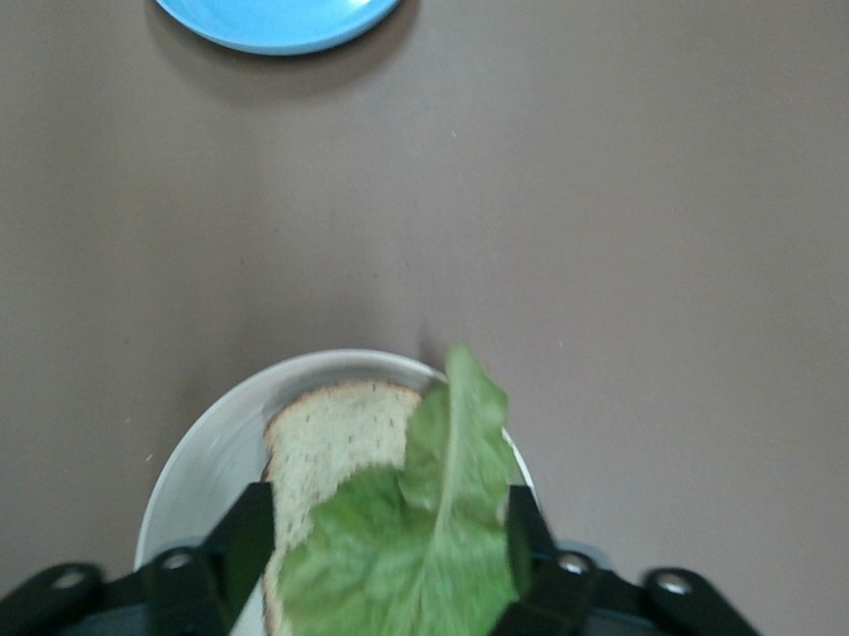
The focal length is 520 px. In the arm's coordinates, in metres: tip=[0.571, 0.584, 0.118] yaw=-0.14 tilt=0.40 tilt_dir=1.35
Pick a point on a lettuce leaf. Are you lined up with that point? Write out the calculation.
Lettuce leaf: pixel (402, 557)
Where the gripper would land: (398, 494)
Offset right in the picture ≈ 0.002 m
Offset up in the picture ≈ -0.023 m
Picture right, in the arm's axes = (cos(yaw), sin(yaw)) = (cos(-0.14), sin(-0.14)) = (0.990, -0.140)
Picture up, in the arm's axes = (-sin(yaw), cos(yaw)) = (0.140, 0.990)
Move = offset right × picture right + offset up × picture up = 0.002 × (0.990, -0.140) + (-0.023) × (0.140, 0.990) = (-0.001, -0.023) m
Target = tip + move = (0.571, 0.584) + (-0.001, -0.023) = (0.570, 0.561) m
Distance to move = √((-0.001)² + (-0.023)²) = 0.023 m
Lined up (within 0.02 m)? 0.023 ≥ 0.02, so no
